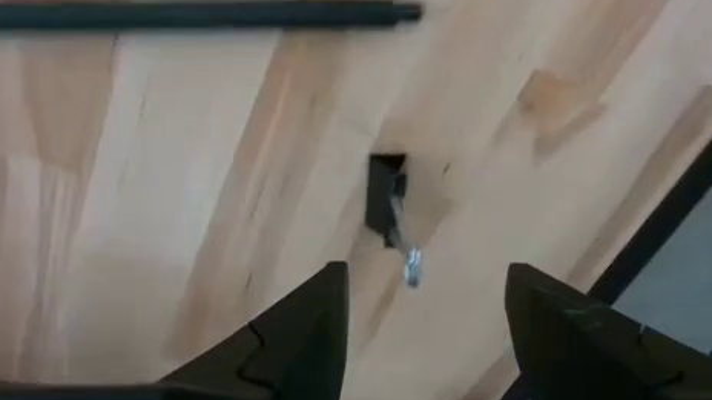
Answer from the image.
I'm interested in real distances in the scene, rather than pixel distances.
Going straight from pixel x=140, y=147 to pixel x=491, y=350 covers 19.0 cm.
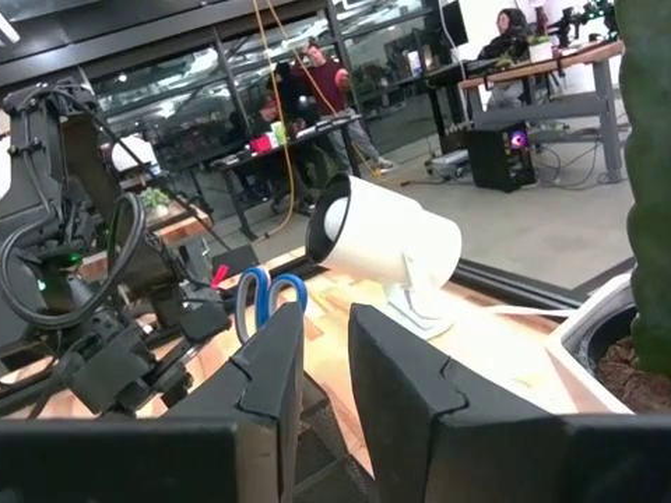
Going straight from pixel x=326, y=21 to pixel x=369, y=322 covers 511.8 cm.
